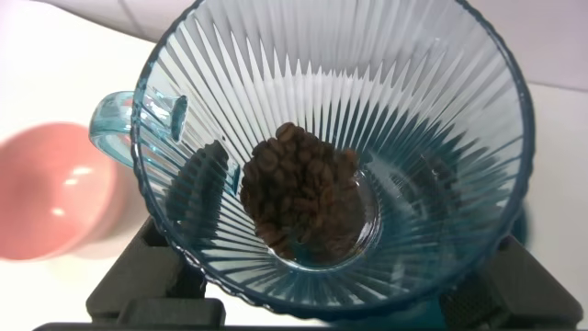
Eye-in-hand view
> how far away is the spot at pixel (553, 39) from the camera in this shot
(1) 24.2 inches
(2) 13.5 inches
2
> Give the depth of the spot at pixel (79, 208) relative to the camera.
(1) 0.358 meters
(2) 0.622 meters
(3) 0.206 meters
1
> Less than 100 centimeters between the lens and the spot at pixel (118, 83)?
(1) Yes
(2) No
1
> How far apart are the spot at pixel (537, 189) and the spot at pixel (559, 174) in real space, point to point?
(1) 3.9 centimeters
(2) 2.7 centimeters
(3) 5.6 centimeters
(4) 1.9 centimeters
1
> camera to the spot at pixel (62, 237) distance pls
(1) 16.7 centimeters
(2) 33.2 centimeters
2
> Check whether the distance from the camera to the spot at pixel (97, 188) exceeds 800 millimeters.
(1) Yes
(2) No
2
